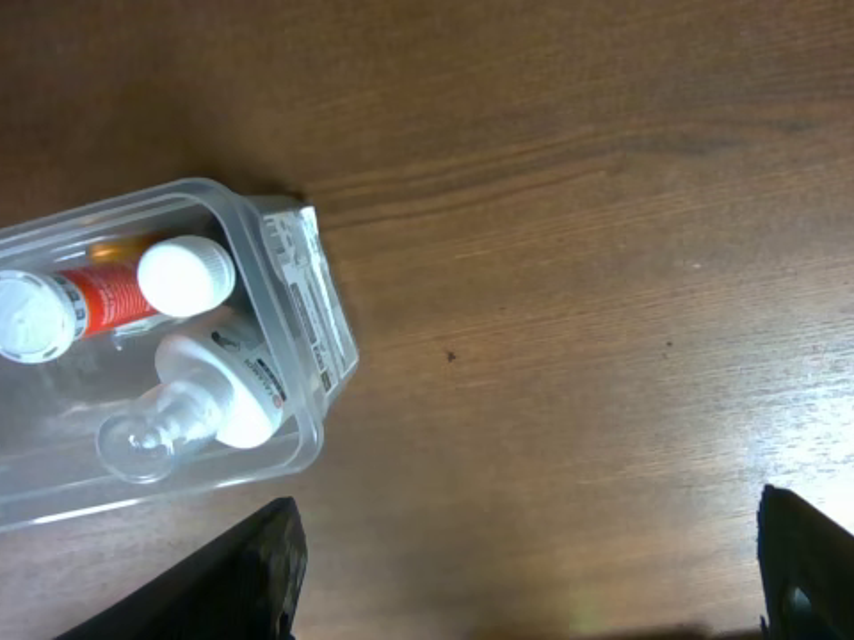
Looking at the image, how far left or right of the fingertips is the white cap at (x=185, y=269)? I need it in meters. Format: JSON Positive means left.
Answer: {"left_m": 0.123}
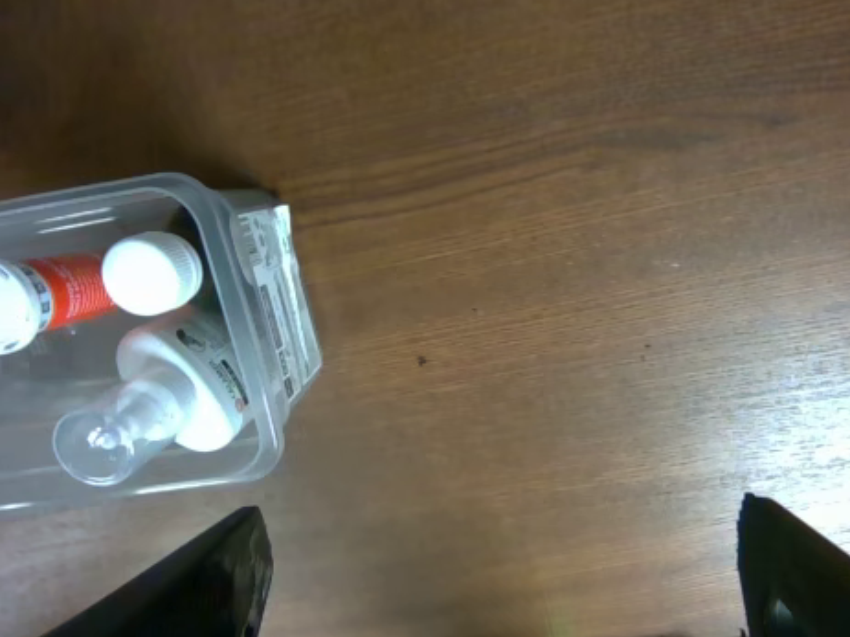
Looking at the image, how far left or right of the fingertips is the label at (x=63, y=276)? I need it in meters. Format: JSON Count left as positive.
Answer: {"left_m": 0.158}
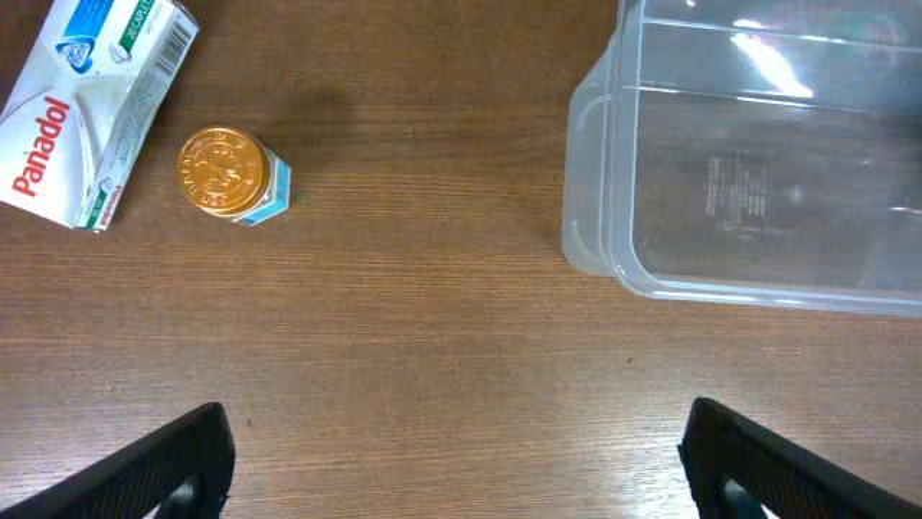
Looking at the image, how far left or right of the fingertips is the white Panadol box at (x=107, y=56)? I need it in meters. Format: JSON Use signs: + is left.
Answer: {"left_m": 0.172}
